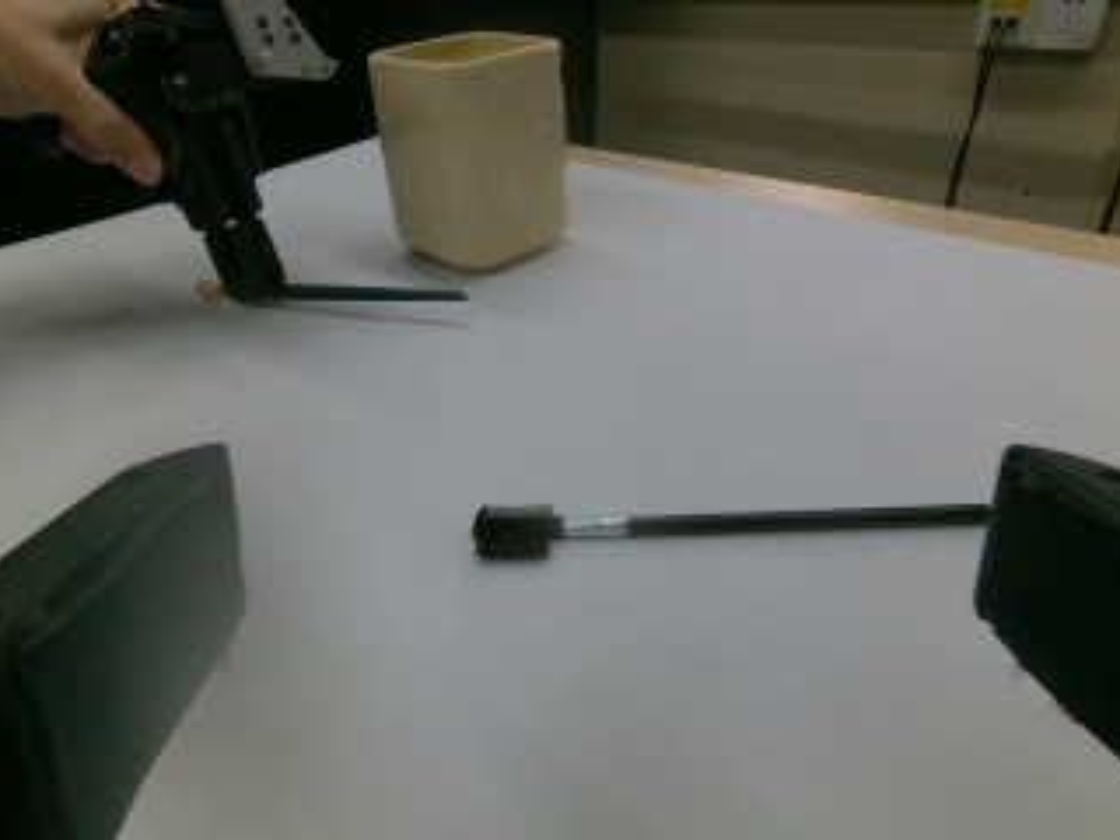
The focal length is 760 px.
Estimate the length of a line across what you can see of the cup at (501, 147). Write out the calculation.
Physical span: about 9.7 cm
Edges: (387, 165), (564, 138)
Span in the image = sqrt((564 - 387)^2 + (165 - 138)^2) = 179 px
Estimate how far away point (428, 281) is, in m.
0.42
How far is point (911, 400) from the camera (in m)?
0.29
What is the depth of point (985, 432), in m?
0.27
